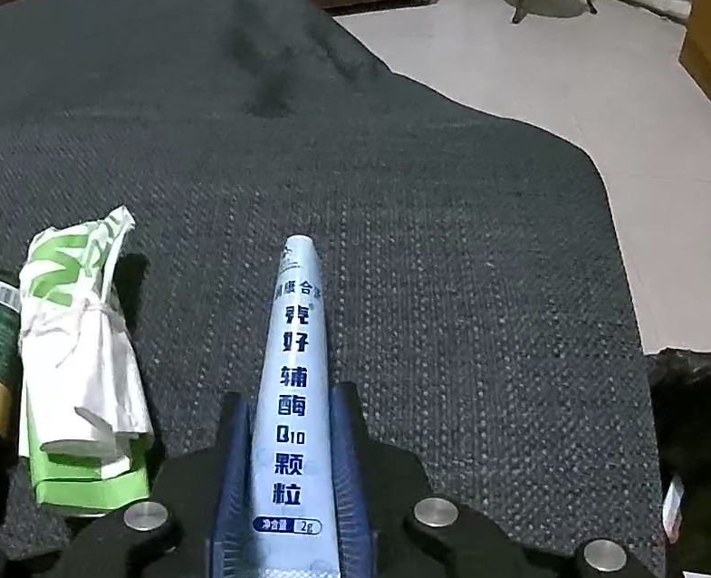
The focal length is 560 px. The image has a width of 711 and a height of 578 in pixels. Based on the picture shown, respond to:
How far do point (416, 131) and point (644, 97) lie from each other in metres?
1.323

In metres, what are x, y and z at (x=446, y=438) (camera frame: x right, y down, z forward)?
(0.022, 0.035, 0.127)

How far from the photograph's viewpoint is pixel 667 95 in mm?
1240

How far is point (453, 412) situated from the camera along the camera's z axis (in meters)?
0.131

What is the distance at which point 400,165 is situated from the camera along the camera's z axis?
7.38 inches

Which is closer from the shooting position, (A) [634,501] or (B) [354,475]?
(B) [354,475]

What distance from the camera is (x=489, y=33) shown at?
55.88 inches

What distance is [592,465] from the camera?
0.393 ft

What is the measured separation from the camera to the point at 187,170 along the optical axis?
190 mm

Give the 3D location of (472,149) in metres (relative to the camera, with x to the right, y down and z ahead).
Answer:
(0.043, -0.050, 0.195)

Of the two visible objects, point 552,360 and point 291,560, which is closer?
point 291,560

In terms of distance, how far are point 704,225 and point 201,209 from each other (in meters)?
1.097

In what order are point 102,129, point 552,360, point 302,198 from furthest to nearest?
point 102,129, point 302,198, point 552,360

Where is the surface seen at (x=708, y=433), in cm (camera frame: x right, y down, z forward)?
(20.5, 8.3, 26.5)

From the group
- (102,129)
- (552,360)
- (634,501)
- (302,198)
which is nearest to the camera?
(634,501)

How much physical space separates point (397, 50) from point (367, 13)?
0.248 meters

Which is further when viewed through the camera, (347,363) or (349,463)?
(347,363)

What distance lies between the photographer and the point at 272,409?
0.366 feet

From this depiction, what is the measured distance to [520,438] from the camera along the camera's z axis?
0.126 metres

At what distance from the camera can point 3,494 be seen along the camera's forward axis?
0.117 meters

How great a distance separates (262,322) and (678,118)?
139.9 centimetres

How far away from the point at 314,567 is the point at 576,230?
0.125m

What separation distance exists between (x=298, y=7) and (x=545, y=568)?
362 mm
